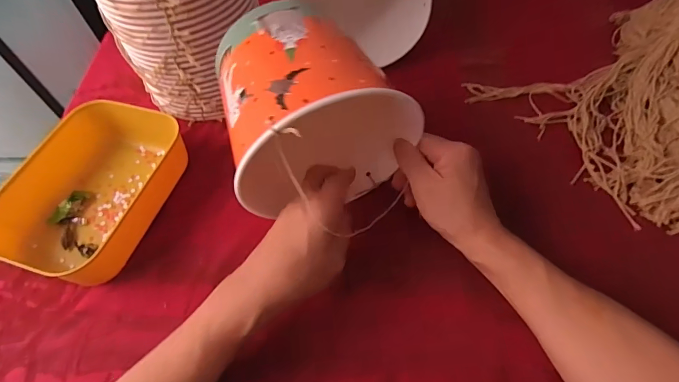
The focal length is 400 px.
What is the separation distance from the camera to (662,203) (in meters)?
0.384

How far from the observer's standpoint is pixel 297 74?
0.925ft

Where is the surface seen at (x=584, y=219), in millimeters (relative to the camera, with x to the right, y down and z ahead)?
(256, 29, 419)

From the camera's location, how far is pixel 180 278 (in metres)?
0.391

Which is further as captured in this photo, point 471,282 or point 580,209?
point 580,209

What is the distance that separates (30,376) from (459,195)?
40.2 centimetres

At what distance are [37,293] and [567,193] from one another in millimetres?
546

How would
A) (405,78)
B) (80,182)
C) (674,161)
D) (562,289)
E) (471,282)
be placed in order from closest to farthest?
(562,289), (471,282), (674,161), (80,182), (405,78)

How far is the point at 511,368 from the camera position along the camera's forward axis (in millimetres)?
333

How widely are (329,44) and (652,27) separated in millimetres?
422

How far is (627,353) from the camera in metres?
0.276

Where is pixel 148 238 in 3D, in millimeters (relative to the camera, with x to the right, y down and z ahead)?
(-198, 49, 413)

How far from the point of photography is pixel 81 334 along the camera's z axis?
368 mm

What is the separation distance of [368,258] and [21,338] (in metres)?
0.326

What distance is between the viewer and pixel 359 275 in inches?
14.66

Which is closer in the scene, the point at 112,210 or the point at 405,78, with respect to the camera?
the point at 112,210

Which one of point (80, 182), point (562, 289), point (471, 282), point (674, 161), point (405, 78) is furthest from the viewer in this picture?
point (405, 78)

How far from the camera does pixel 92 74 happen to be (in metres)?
0.566

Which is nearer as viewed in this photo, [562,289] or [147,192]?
[562,289]

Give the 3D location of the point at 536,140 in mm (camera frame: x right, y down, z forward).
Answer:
(224, -58, 452)

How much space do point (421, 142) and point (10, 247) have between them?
411 millimetres

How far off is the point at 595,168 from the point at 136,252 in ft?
1.573

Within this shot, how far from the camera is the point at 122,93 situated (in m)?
0.545
